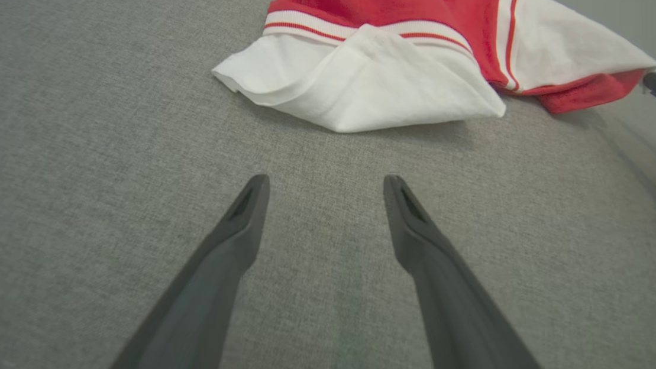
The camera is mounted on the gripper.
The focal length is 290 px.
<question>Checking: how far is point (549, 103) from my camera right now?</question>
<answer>I'd estimate 21 centimetres.</answer>
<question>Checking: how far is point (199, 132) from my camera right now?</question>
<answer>I'd estimate 14 centimetres.</answer>
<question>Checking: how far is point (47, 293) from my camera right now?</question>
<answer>I'd estimate 10 centimetres.</answer>
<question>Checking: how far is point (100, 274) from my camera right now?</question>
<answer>I'd estimate 10 centimetres.</answer>
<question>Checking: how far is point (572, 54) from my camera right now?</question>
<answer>I'd estimate 20 centimetres.</answer>
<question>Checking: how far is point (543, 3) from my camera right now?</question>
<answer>I'd estimate 21 centimetres.</answer>
